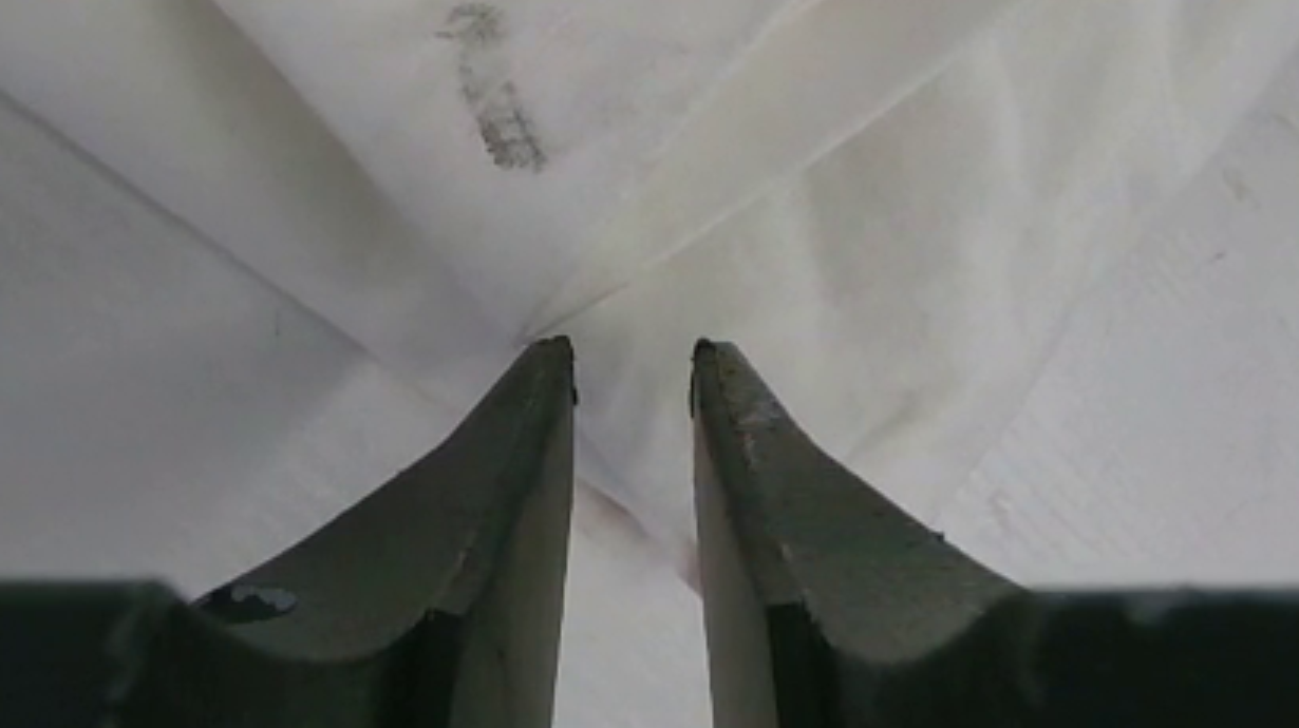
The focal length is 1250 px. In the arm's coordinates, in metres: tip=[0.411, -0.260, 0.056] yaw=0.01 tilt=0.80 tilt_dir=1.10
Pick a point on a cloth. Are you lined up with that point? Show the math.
Cloth: at (641, 14)
Where the gripper would land if it went straight down: (595, 343)
Error right in the image ≈ 0.004 m
Error up in the image ≈ 0.042 m
Image right, in the arm's axes = (cos(yaw), sin(yaw)) = (cos(0.01), sin(0.01)) = (1.000, 0.010)
Image up, in the arm's axes = (-sin(yaw), cos(yaw)) = (-0.010, 1.000)
Move = error right × image right + error up × image up = 0.004 × (1.000, 0.010) + 0.042 × (-0.010, 1.000) = (0.004, 0.042) m
Goal = tip + move = (0.411, -0.260) + (0.004, 0.042) = (0.415, -0.218) m
Distance to move = √(0.004² + 0.042²) = 0.042 m
Lined up (within 0.02 m)? 0.042 ≥ 0.02, so no
